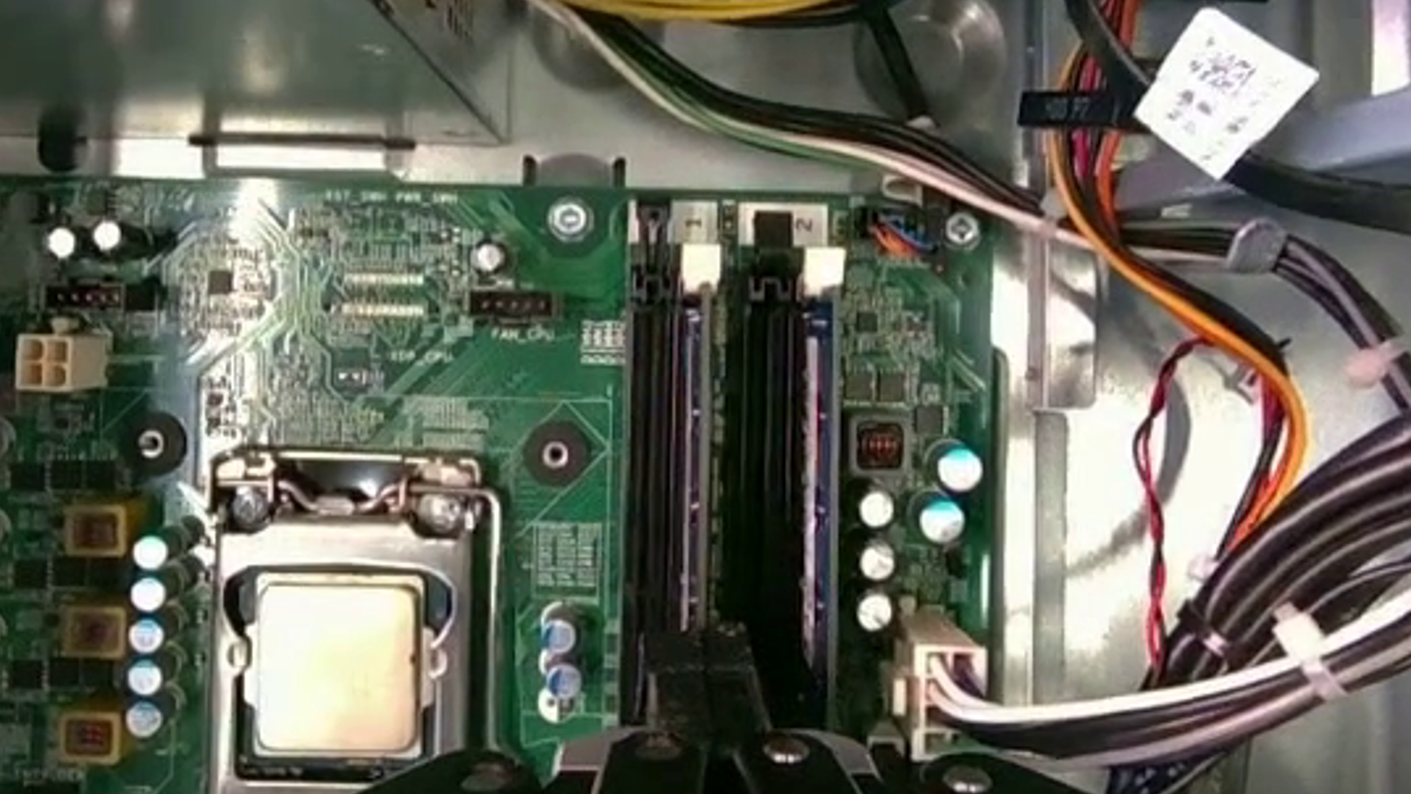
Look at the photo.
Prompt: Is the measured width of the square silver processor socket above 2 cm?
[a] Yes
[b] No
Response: a

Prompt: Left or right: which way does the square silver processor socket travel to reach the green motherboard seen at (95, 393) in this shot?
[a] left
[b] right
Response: a

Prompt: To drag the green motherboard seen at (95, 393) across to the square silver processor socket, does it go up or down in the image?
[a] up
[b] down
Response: b

